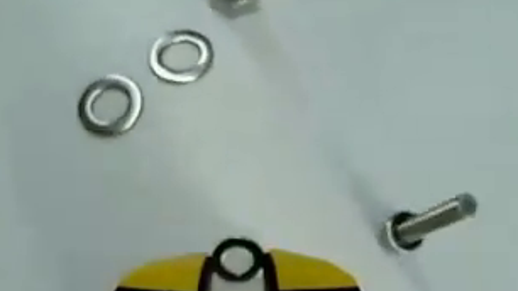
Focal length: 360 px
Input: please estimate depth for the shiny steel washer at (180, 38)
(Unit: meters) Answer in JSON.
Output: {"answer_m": 0.21}
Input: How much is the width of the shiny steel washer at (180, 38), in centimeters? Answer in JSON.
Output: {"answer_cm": 4}
